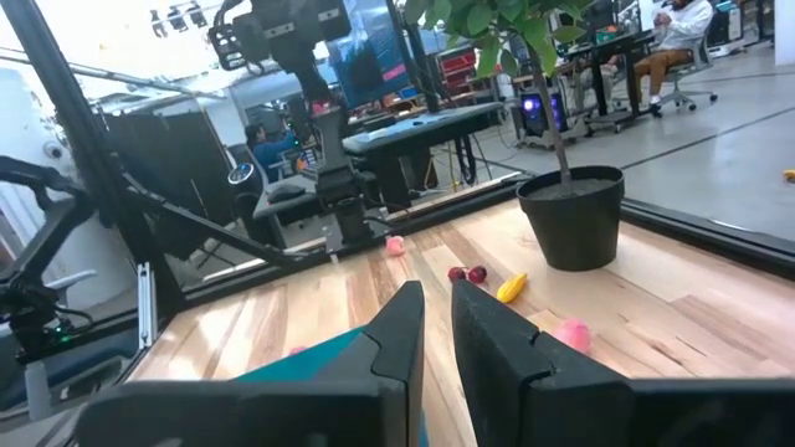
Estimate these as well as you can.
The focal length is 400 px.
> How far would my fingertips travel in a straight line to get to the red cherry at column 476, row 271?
Around 0.422 meters
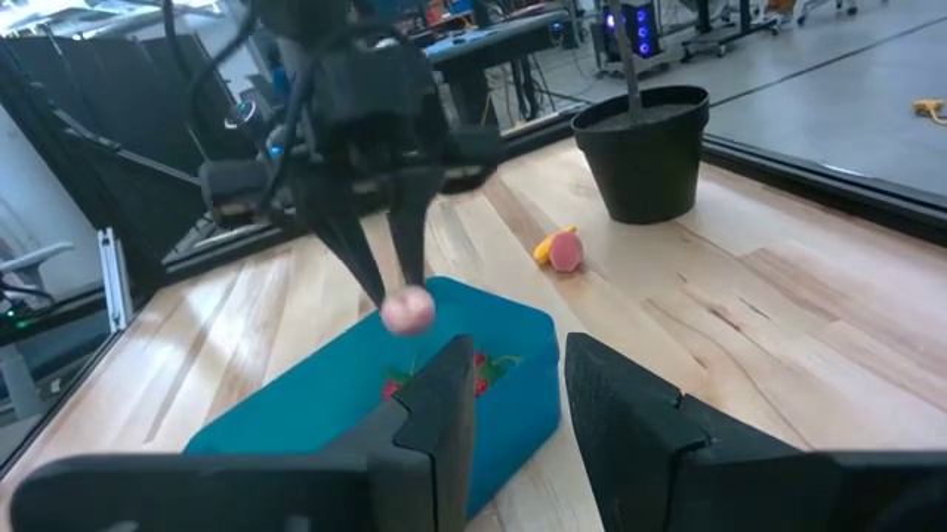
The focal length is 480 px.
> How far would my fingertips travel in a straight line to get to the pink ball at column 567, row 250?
Around 0.319 meters
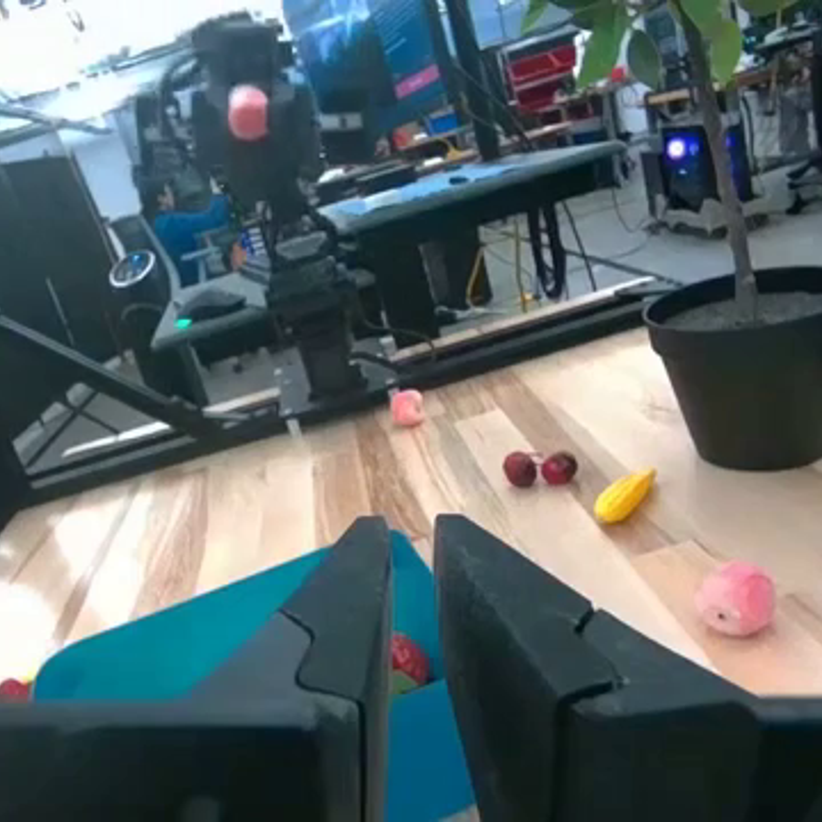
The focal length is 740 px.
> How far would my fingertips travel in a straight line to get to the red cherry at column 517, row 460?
Around 0.423 meters
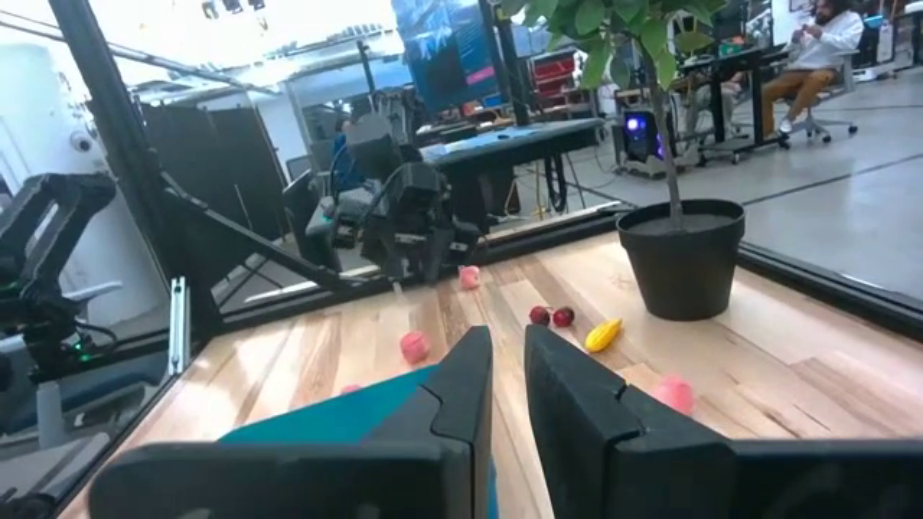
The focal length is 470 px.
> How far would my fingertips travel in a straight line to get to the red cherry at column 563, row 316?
Around 0.418 meters
